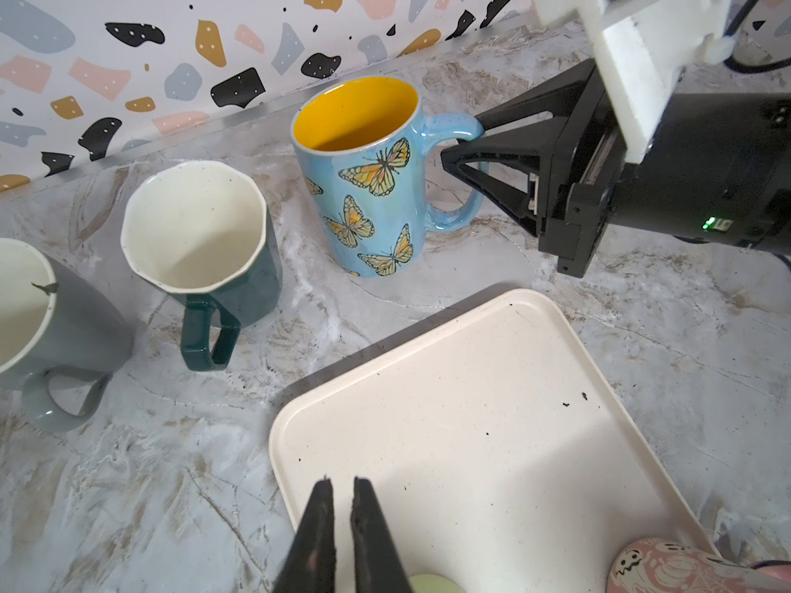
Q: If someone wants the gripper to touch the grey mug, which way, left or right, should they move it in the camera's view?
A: Left
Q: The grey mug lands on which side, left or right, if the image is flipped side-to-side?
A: Right
